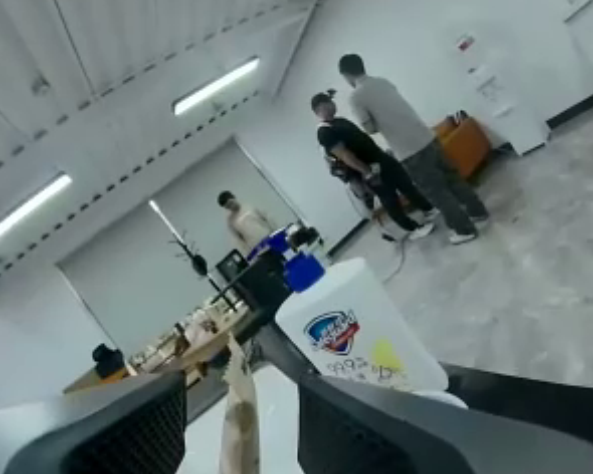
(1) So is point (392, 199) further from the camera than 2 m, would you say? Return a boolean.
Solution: True
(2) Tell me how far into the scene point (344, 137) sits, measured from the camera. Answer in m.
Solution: Somewhere near 2.616 m.
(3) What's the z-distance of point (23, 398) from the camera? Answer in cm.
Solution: Looks like 292.4 cm.
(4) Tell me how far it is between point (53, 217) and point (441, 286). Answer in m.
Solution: Just about 4.333 m.
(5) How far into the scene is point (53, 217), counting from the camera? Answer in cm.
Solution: Roughly 317.9 cm from the viewpoint.
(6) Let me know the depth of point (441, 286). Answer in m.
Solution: Close to 1.938 m.
